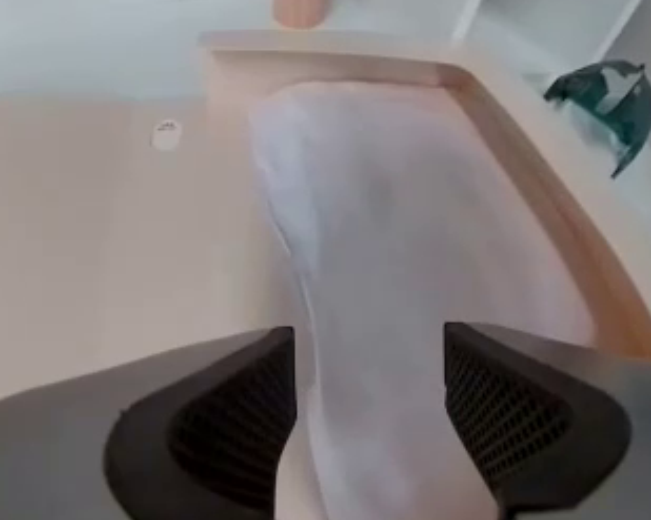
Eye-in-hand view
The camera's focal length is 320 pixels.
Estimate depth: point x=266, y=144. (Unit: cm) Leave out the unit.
20.2
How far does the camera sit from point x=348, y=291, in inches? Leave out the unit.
6.6
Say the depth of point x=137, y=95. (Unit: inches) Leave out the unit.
8.3
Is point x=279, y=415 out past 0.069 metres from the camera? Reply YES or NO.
YES
